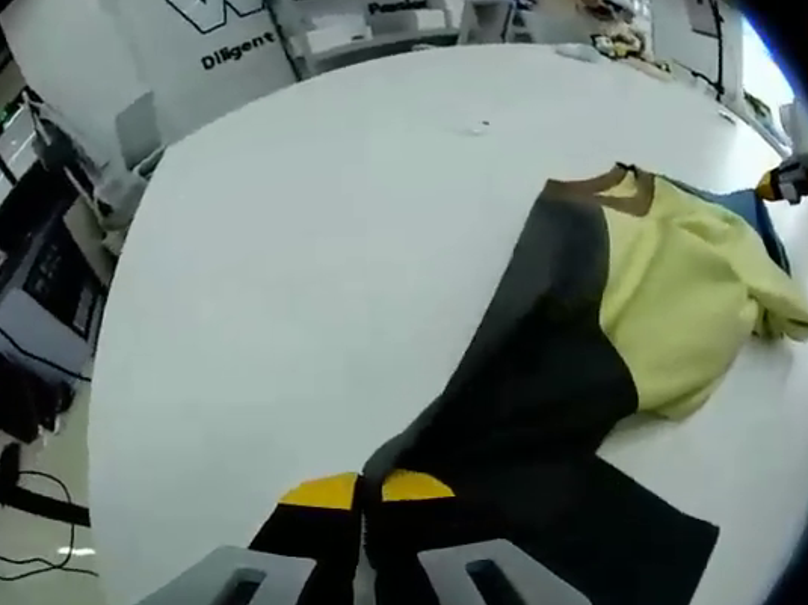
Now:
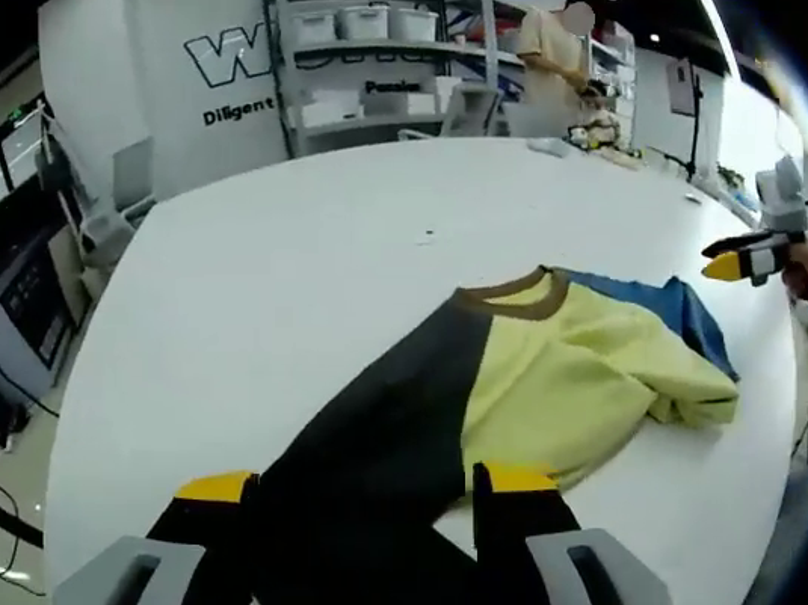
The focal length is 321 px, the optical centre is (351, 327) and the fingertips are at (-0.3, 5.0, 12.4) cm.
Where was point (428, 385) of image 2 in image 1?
[571, 283]
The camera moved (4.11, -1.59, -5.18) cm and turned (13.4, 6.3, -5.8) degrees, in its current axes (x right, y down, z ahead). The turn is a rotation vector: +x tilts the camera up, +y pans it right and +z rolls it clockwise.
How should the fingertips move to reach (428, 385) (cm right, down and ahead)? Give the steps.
Match in image 1: (571, 283)
Lens distortion: too large to triangulate
Depth: about 21.6 cm
Right of the camera: about 5.3 cm
Down from the camera: about 4.0 cm
From the fingertips = (right, down, depth) - fingertips = (5.3, 4.0, 21.6) - (-0.3, 5.0, 12.4) = (5.6, -1.0, 9.2) cm
Between the fingers? no
